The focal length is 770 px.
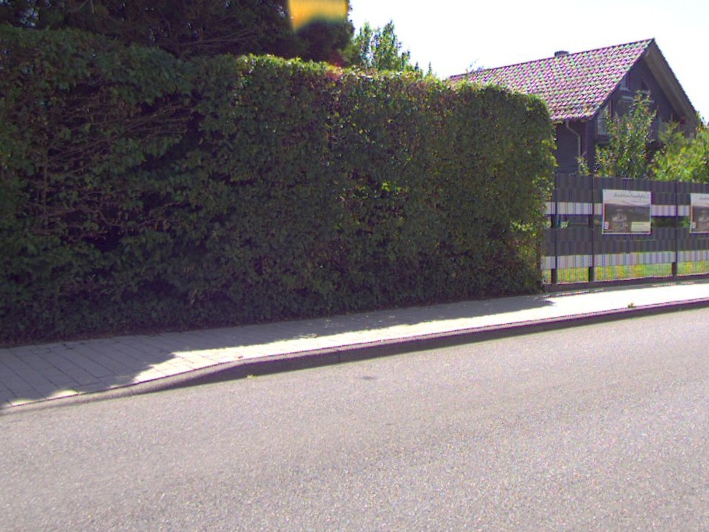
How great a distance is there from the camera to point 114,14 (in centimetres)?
908

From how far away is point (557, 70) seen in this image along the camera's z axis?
127ft

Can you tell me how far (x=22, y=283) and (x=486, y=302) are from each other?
549 centimetres

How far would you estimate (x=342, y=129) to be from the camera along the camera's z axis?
878 centimetres

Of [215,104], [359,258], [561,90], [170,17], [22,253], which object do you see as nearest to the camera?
[22,253]

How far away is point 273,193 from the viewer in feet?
27.4

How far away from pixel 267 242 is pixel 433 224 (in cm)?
254

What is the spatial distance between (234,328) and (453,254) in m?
3.63

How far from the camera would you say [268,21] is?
920 centimetres

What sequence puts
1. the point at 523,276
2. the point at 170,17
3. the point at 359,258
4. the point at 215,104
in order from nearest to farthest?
1. the point at 215,104
2. the point at 170,17
3. the point at 359,258
4. the point at 523,276

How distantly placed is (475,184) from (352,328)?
3529 millimetres

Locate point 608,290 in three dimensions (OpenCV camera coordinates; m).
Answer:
(3.62, 0.32, 11.27)

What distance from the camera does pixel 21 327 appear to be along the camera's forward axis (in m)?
7.04

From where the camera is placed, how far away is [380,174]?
9272 millimetres

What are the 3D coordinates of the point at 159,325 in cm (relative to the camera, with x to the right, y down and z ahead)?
(-201, 58, 786)

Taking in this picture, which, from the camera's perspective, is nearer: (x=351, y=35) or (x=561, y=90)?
(x=351, y=35)

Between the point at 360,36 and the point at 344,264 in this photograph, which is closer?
the point at 344,264

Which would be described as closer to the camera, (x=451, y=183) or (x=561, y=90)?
(x=451, y=183)

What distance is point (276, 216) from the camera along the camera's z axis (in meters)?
8.44

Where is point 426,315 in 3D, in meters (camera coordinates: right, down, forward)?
(0.80, 0.52, 8.77)

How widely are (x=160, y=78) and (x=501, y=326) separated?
4419mm

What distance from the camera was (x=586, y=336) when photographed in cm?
847

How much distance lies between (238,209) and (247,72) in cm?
142
